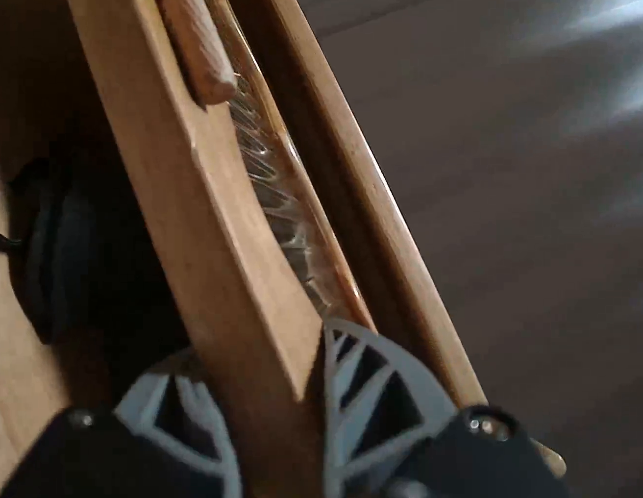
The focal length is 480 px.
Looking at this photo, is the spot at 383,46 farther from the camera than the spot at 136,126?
Yep.

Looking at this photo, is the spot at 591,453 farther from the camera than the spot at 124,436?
Yep.

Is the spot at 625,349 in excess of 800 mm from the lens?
Yep.

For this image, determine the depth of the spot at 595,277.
~1109 mm.

